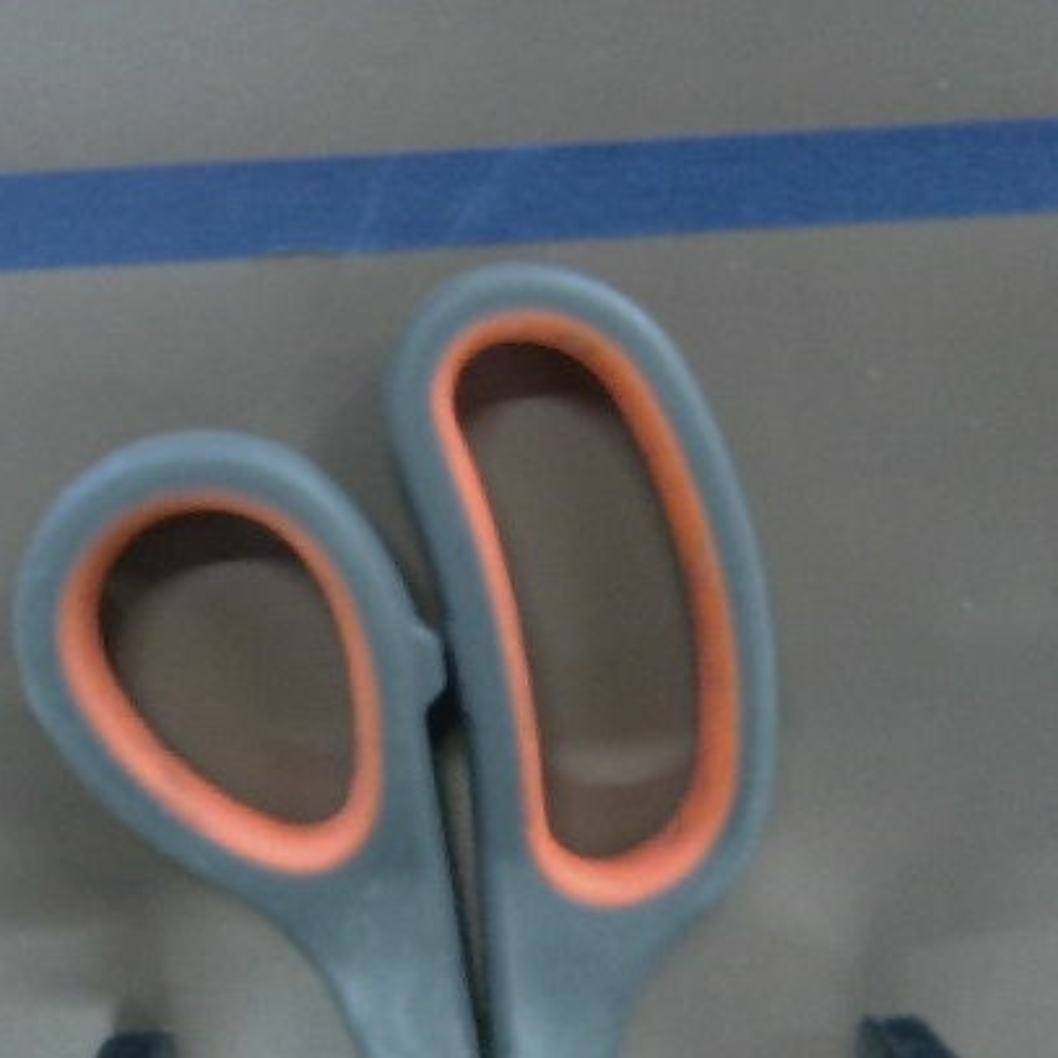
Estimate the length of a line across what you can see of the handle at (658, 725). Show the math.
Physical span ≈ 3.6 cm
Endpoints: (471, 755), (772, 708)
Span in the image = √((772 - 471)² + (755 - 708)²) = 305 px
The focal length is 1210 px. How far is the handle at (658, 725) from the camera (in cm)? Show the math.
Depth = focal length · physical span / span in the image = 1210 · 3.6 / 305 = 14.3 cm
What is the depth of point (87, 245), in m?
0.130
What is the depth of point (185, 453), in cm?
12.9
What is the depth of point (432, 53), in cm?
12.9
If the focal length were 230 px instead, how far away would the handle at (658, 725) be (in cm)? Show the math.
Depth = focal length · physical span / span in the image = 230 · 3.6 / 305 = 2.7 cm
